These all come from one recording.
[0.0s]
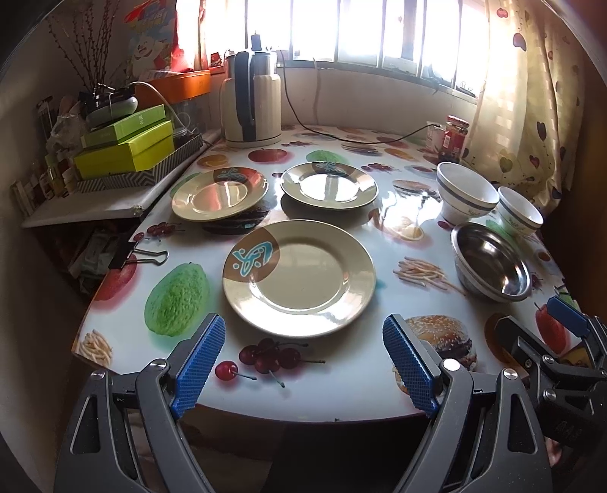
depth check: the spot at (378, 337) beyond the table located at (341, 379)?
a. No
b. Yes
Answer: b
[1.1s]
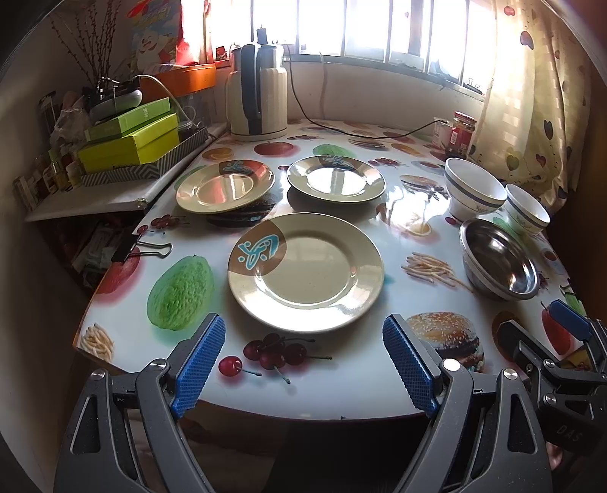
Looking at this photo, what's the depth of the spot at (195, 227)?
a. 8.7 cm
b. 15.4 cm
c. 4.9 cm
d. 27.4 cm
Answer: d
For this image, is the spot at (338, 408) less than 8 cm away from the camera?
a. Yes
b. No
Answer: b
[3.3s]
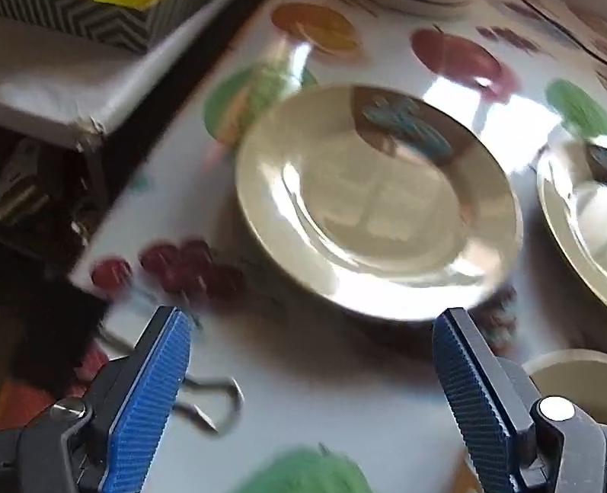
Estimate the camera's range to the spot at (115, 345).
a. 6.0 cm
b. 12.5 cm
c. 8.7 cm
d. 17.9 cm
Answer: d
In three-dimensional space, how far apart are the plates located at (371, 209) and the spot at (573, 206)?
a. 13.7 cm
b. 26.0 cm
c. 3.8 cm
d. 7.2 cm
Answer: a
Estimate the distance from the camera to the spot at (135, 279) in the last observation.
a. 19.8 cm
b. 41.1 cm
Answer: a
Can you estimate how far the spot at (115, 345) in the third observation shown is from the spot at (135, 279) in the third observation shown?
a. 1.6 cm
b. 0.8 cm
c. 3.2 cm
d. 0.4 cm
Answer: c
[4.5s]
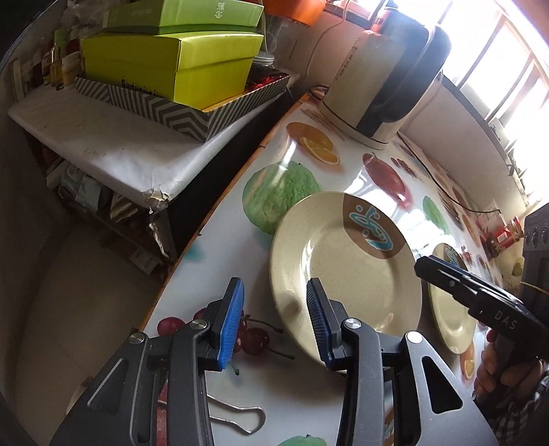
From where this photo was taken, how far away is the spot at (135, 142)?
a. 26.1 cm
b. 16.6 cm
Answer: b
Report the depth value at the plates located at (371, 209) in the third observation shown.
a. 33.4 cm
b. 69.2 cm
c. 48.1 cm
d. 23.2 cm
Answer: d
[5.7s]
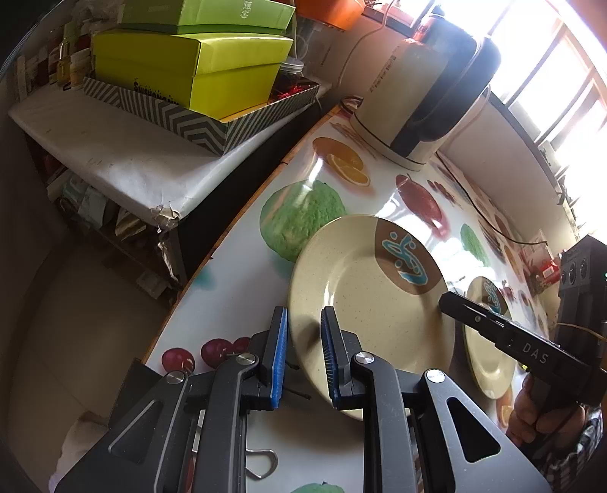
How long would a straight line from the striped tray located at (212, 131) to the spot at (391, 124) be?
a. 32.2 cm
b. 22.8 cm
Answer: b
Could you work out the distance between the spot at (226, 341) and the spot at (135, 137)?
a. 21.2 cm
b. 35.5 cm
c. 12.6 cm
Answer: a
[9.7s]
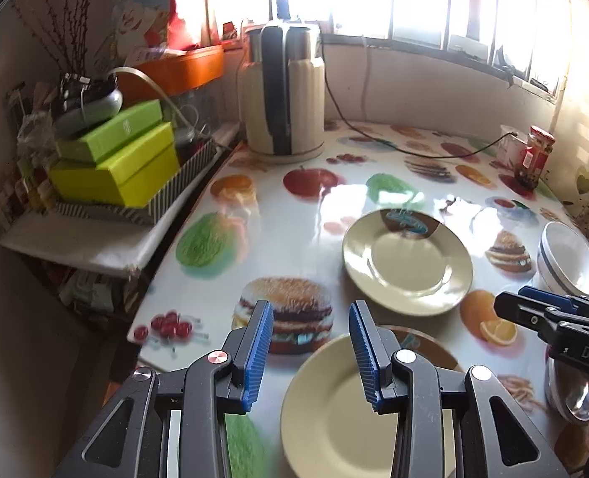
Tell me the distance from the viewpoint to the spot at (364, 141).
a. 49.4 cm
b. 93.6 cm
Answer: a
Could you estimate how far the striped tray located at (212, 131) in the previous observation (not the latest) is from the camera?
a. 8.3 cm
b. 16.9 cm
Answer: b
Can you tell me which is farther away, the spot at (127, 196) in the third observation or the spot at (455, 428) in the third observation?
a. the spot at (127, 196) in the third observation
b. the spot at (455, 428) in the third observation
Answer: a
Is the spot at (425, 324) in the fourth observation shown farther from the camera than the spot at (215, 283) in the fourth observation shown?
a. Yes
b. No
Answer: a
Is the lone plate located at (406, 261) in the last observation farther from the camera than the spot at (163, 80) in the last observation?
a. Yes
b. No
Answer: b
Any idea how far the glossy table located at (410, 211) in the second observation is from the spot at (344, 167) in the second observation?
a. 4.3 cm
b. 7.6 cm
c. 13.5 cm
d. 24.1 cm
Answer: c
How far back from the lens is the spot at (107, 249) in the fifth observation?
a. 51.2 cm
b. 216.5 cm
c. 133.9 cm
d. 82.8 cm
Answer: a
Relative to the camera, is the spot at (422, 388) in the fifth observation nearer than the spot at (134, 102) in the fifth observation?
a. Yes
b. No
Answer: a
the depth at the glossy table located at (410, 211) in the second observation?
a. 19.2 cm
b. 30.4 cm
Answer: b
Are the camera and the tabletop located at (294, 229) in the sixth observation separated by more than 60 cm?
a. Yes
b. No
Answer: b
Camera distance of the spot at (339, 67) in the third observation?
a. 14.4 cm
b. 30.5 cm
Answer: b
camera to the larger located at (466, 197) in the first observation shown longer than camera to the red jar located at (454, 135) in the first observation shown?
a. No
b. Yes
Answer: a
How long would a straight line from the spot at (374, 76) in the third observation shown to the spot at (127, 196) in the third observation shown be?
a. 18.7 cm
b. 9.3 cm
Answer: a
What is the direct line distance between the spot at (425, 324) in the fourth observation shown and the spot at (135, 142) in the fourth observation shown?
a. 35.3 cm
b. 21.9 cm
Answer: a
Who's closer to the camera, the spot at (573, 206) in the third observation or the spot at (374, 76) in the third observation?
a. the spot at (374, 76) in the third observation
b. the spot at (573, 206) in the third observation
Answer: b
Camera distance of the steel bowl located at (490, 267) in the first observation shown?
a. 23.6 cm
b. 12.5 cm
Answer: a
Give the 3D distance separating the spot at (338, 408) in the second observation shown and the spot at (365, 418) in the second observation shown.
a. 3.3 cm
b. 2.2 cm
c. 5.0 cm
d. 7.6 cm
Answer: b
